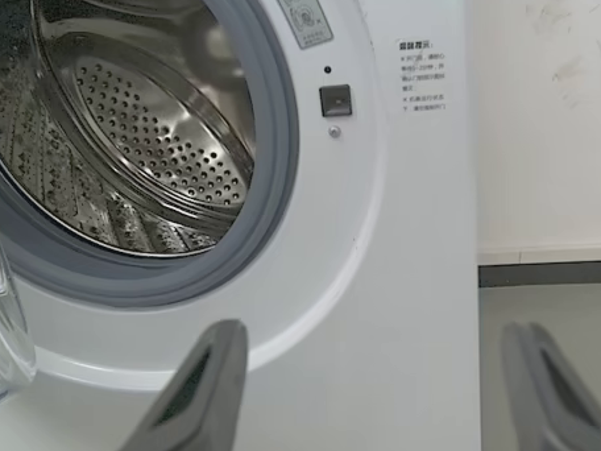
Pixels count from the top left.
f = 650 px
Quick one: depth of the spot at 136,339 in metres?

0.618 meters.

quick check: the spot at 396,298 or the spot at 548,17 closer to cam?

The spot at 396,298.

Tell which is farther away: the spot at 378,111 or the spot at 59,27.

The spot at 59,27.

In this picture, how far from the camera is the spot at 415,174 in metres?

0.477 meters.

